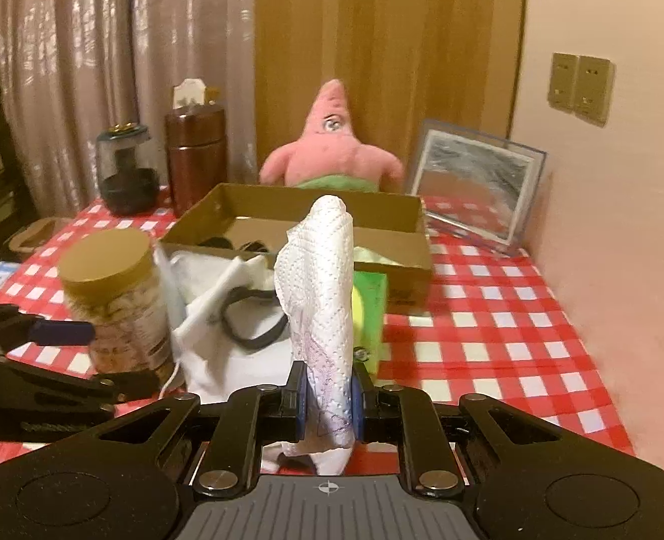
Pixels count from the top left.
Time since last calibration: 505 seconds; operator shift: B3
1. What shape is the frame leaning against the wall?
The frame is rectangular.
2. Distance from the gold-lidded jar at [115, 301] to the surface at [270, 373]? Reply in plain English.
It's about 14.6 cm.
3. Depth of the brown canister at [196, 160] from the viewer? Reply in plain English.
I'd estimate 57.4 cm.
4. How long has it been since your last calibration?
It has been 505 seconds since my last calibration.
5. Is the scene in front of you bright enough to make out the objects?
Yes, it's well lit
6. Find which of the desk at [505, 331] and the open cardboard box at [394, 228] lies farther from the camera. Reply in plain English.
That would be the open cardboard box.
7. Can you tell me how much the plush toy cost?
I can't tell what the plush toy cost from what I see.
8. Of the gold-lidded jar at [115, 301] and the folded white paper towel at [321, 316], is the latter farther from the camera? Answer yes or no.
No
